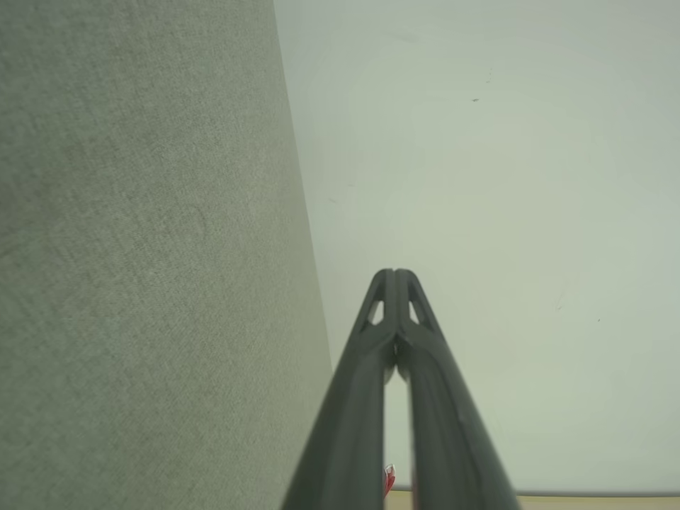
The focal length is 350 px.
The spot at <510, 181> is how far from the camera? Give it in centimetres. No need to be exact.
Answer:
56 cm
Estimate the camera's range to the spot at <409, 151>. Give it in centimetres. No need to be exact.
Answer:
58 cm
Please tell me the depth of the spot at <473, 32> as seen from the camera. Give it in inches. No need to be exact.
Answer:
19 in
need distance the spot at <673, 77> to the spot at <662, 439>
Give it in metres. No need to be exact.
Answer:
0.88 m
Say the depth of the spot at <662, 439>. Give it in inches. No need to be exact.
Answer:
29 in
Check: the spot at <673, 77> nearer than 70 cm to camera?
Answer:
Yes
